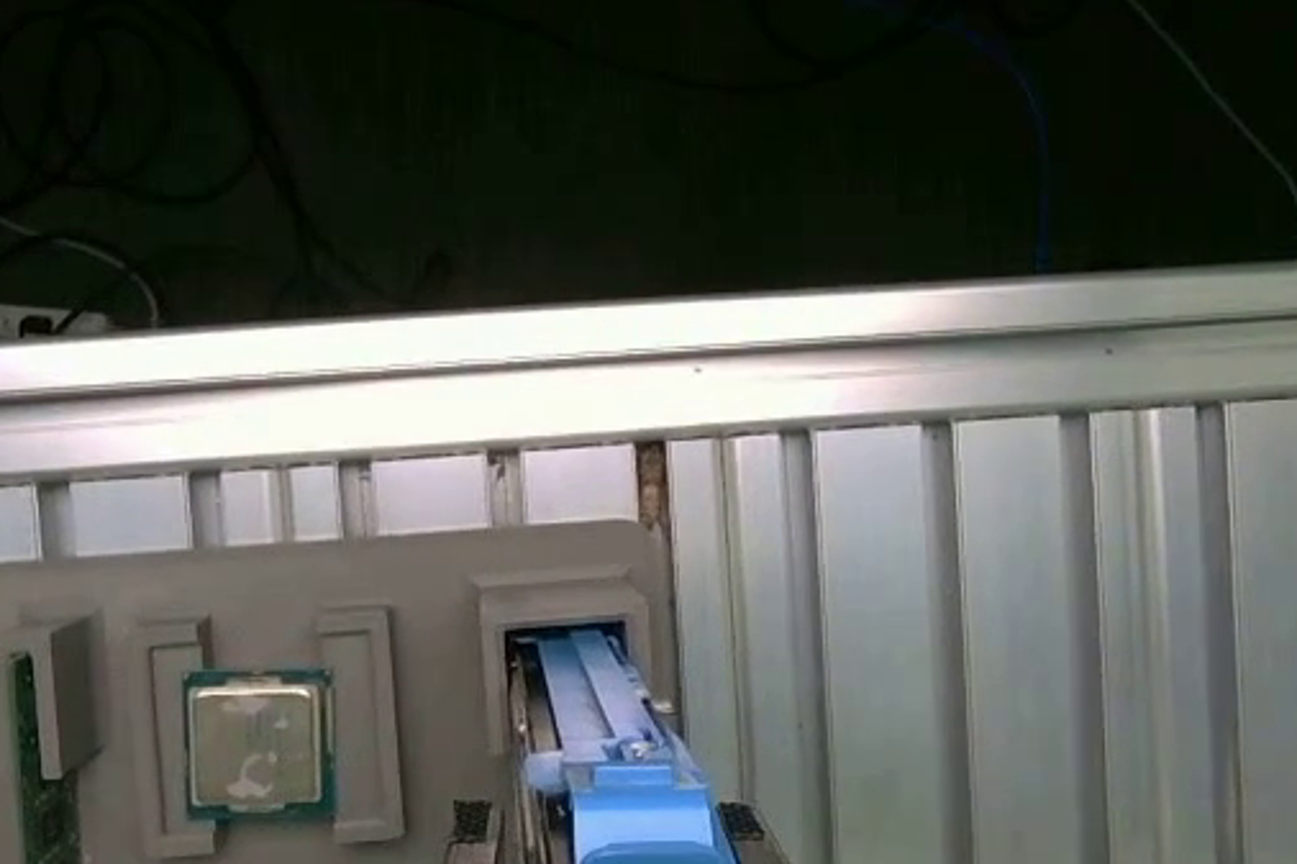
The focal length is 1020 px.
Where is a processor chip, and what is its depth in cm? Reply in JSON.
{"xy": [260, 747], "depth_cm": 25.1}
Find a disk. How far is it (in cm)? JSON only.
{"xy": [601, 708], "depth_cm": 17.7}
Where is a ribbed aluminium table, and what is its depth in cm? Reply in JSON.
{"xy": [967, 670], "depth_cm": 28.2}
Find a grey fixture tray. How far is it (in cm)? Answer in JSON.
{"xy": [429, 567], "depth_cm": 26.5}
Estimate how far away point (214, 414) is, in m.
0.27
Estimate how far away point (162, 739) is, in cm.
25.3
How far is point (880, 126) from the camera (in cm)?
112.0
